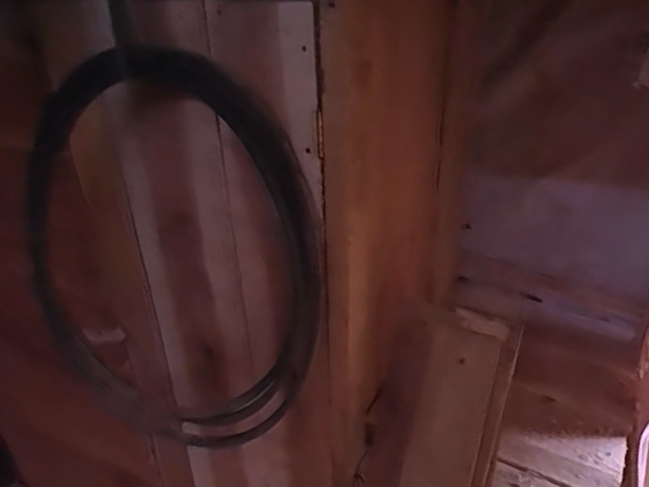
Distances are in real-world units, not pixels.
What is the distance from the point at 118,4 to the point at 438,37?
1.429ft

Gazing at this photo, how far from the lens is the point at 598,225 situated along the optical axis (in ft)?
3.199

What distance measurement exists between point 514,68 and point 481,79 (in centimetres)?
6.1

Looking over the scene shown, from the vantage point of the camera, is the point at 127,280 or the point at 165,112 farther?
the point at 127,280

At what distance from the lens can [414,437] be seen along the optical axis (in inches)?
28.14

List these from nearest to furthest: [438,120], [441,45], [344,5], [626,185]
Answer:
1. [344,5]
2. [441,45]
3. [438,120]
4. [626,185]

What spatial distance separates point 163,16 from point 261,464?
2.311ft

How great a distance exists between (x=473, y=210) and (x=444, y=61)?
0.424m

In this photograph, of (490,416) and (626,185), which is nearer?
(490,416)

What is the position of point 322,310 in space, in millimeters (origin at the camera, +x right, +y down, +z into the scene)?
(-2, 82, 661)

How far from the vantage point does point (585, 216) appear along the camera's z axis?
976 mm

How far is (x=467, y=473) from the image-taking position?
0.691 meters

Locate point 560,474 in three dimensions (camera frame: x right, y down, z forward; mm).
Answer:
(362, 354, 827)

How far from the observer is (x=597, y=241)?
98.3 centimetres

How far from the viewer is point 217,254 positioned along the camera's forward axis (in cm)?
72.0

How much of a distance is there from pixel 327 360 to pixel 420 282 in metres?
0.341

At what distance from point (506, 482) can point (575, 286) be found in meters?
0.406

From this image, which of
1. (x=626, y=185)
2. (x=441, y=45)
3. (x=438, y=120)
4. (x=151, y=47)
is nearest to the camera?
(x=151, y=47)

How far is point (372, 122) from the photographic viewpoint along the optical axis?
1.942 ft

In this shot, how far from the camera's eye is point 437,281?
1.038m

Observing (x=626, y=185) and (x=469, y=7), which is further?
(x=626, y=185)

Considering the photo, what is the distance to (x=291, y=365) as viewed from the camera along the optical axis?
0.710 metres

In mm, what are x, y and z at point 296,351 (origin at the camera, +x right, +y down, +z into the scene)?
(-36, 139, 700)
